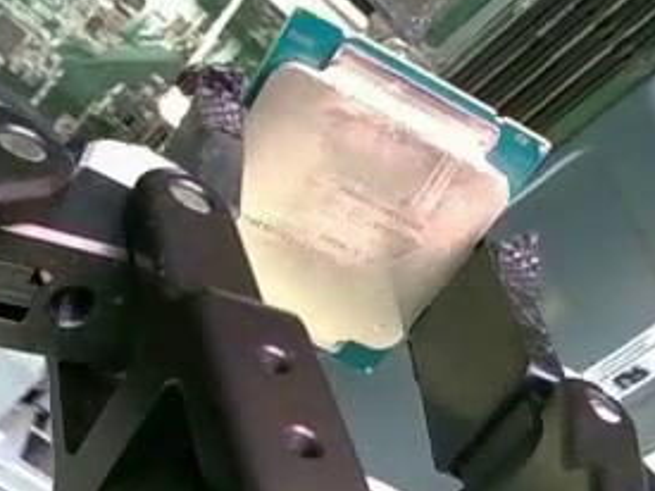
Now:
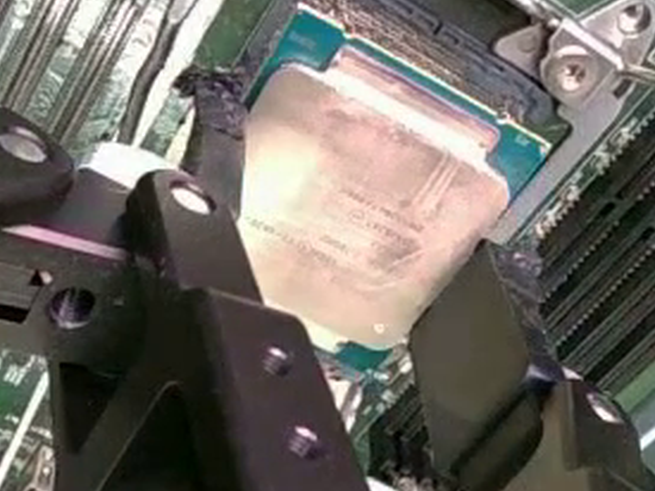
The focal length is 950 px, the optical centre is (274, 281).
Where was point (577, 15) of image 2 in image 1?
out of view
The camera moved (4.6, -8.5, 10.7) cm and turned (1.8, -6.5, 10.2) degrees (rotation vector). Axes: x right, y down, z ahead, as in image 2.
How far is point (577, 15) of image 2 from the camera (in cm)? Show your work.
Same point in image 1: out of view, so can't triangulate
Estimated depth ≈ 16.0 cm
